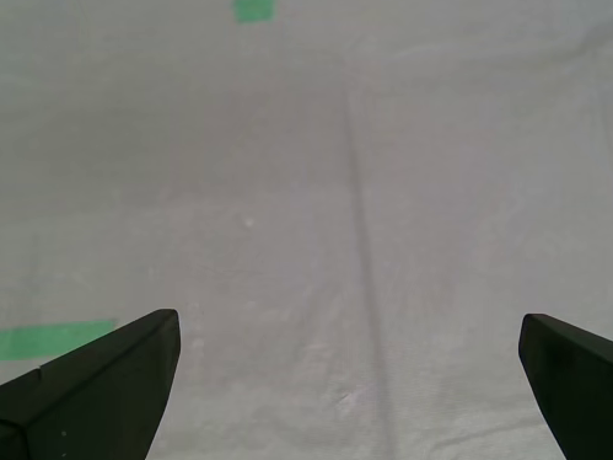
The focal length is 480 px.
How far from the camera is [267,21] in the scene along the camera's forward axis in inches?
13.00

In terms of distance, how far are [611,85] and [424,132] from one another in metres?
0.135

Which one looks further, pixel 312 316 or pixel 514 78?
pixel 514 78

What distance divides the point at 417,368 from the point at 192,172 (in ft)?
0.615

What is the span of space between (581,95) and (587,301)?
14.0 cm

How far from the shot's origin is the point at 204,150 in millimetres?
312

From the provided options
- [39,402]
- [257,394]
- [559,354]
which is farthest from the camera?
[257,394]

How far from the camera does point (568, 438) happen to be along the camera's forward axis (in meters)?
0.088

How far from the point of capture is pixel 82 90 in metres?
0.320

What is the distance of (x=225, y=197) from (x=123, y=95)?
0.326ft

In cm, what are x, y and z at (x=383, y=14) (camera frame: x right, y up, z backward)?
(5.4, 14.9, -33.2)

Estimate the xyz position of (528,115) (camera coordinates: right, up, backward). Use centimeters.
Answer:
(14.9, 7.7, -31.8)

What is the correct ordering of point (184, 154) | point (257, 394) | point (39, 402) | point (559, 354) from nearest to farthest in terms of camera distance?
point (39, 402)
point (559, 354)
point (257, 394)
point (184, 154)

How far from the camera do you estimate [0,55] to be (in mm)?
324

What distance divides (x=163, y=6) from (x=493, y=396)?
1.100 feet

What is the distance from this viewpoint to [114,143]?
0.313 metres

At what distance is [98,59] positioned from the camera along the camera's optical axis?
12.76 inches

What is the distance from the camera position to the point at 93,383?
71mm

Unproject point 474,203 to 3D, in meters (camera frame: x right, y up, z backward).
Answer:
(0.109, 0.017, -0.306)

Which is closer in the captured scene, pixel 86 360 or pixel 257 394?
pixel 86 360

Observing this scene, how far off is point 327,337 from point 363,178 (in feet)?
0.340

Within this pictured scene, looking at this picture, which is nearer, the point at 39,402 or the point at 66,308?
the point at 39,402

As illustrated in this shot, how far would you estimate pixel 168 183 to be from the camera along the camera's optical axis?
1.011 ft
